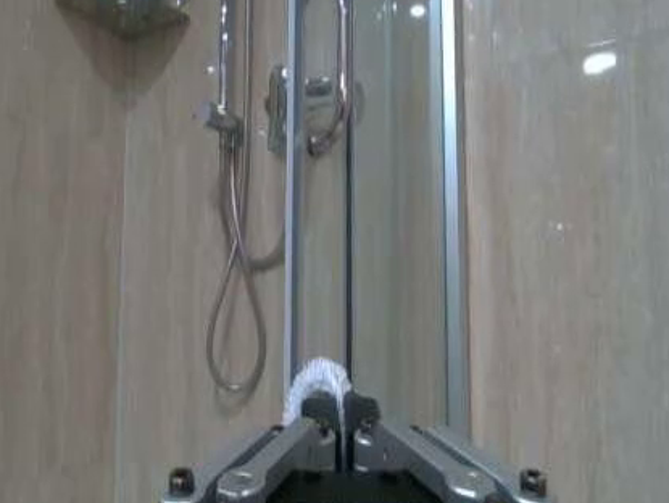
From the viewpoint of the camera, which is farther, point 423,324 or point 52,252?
point 52,252

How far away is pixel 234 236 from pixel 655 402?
2.711ft

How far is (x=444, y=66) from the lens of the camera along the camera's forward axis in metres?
0.97

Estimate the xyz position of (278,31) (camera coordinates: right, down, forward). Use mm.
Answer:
(-123, -354, 1122)

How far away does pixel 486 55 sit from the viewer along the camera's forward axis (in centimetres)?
95.6

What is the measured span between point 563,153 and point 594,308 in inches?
7.70

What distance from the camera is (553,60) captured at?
35.66 inches

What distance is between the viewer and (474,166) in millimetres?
953

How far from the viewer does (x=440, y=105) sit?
0.97m

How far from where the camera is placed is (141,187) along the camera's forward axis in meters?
1.35

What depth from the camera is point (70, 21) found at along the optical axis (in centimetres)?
125.4

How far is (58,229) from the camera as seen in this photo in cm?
120.9

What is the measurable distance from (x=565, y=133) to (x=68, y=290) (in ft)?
3.58

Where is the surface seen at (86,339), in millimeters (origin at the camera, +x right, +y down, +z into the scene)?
(-609, 161, 1263)

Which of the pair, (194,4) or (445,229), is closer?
(445,229)

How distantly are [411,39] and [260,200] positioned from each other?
1.358 feet

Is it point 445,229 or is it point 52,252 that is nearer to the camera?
point 445,229
